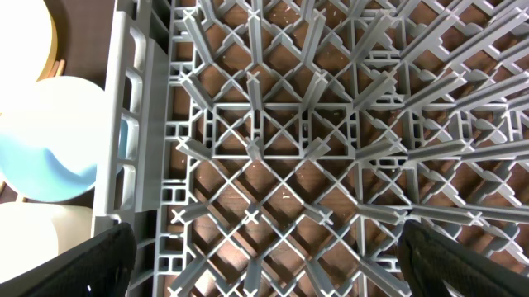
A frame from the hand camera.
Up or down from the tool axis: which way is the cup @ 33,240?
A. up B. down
B.
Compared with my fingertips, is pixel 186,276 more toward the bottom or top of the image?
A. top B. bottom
B.
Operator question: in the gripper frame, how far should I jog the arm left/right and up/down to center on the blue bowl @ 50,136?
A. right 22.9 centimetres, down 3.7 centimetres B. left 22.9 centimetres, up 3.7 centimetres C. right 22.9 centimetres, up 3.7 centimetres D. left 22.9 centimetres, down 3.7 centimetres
D.
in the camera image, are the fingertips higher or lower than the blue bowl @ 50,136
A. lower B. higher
A.
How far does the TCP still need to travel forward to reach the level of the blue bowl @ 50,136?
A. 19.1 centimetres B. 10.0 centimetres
A.
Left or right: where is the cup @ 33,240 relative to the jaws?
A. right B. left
B.
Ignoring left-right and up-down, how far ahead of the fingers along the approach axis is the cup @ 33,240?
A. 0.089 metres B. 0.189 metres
A.
